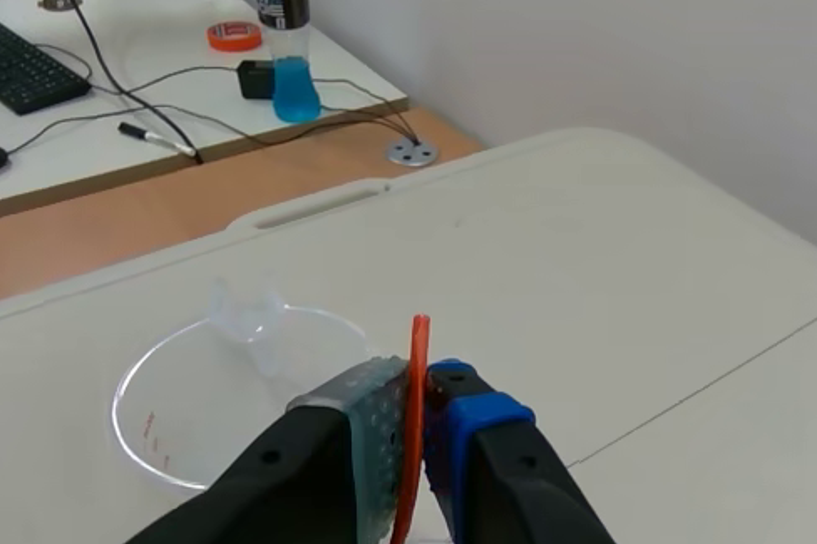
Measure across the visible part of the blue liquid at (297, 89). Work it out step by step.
Physical span ≈ 8.7 cm
Opposite edges: (297, 57), (297, 121)
Apparent span = 121 − 57 = 64 px
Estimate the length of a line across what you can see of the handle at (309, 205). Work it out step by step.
Physical span ≈ 12.1 cm
Opposite edges: (233, 228), (389, 182)
Apparent span = √((389 − 233)² + (228 − 182)²) = 163 px
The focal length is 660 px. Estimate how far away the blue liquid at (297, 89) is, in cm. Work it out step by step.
Distance from the camera = focal length × physical span / apparent span = 660 × 8.7 / 64 = 89.7 cm
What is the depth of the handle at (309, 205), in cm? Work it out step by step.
Distance from the camera = focal length × physical span / apparent span = 660 × 12.1 / 163 = 49.0 cm
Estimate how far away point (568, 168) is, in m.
0.521
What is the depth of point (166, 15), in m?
1.217
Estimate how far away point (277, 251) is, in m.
0.426
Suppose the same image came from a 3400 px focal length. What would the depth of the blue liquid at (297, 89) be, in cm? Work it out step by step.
Distance from the camera = focal length × physical span / apparent span = 3400 × 8.7 / 64 = 462.2 cm
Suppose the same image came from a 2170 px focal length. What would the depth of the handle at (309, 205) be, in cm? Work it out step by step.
Distance from the camera = focal length × physical span / apparent span = 2170 × 12.1 / 163 = 161.1 cm
